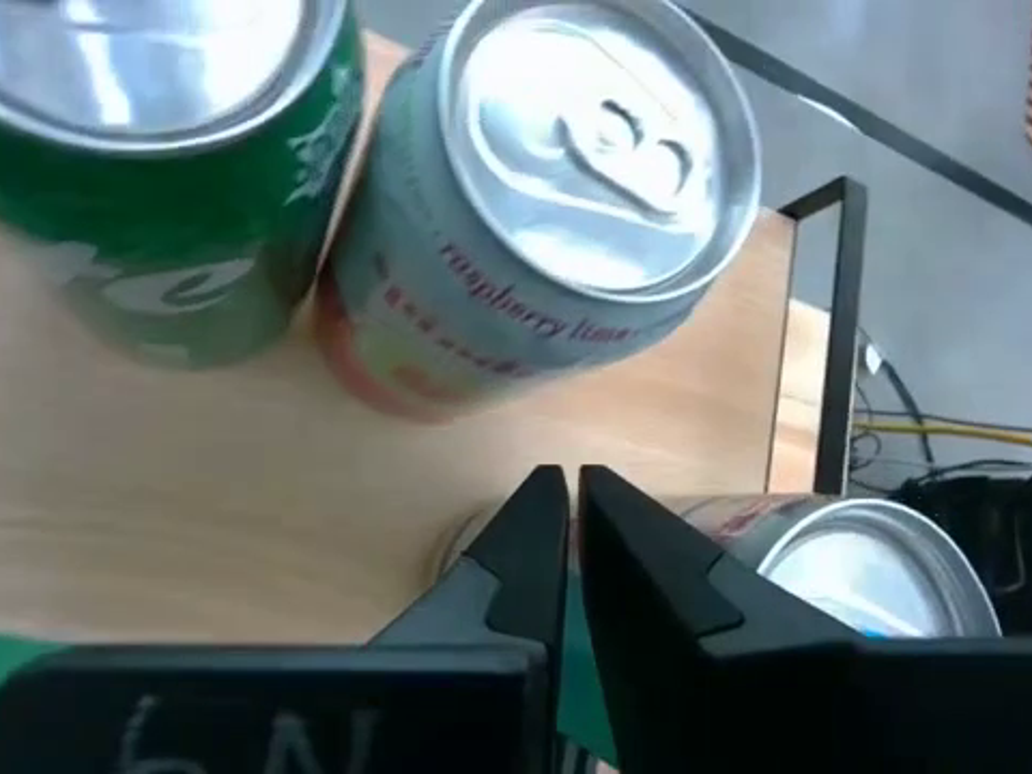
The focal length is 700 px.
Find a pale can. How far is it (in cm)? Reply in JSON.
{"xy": [549, 222], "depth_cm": 10.2}
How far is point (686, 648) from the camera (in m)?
0.061
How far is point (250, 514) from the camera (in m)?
0.191
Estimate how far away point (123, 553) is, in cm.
17.9
